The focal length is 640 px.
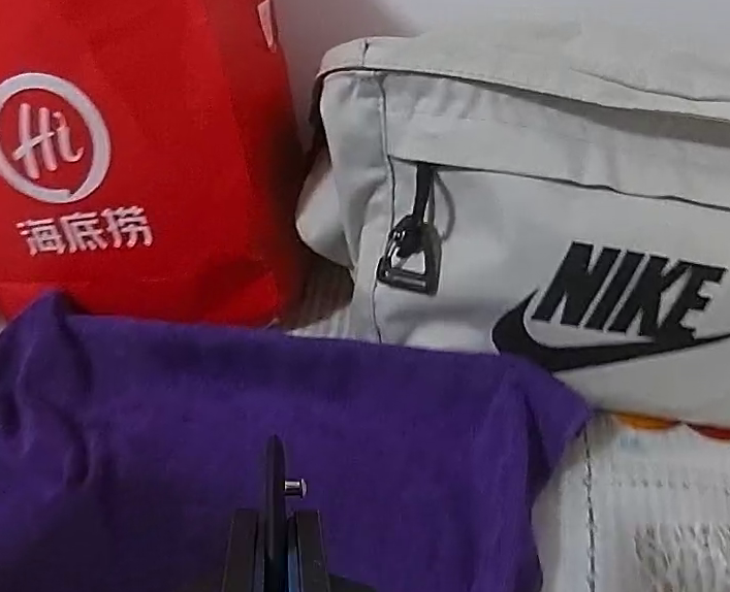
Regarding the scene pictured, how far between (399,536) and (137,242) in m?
0.226

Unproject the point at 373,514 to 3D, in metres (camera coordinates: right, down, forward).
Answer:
(0.005, 0.104, 0.292)

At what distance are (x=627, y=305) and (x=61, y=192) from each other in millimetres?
316

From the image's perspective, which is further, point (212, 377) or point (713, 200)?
point (212, 377)

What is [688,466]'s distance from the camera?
29.8 centimetres

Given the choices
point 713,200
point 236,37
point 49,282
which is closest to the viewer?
point 713,200

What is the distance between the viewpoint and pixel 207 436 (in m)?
0.337

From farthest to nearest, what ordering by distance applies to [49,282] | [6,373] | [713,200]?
[49,282]
[6,373]
[713,200]

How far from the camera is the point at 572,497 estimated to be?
0.292 metres

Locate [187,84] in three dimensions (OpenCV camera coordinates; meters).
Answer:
(-0.087, -0.110, 0.303)

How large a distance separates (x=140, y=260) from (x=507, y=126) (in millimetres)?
227

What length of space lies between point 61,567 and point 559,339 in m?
0.273

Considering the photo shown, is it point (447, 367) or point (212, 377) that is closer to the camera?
point (447, 367)

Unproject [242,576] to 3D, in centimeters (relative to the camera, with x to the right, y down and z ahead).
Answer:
(-1.8, 4.3, 9.0)

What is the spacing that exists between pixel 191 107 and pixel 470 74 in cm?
14.1

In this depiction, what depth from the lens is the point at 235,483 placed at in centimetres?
31.0

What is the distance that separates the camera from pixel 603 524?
0.277 meters

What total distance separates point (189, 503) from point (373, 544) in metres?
0.097

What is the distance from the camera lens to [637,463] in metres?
0.303

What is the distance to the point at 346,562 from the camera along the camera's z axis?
273mm

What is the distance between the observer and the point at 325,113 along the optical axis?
0.324m

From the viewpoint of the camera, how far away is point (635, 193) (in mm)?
280
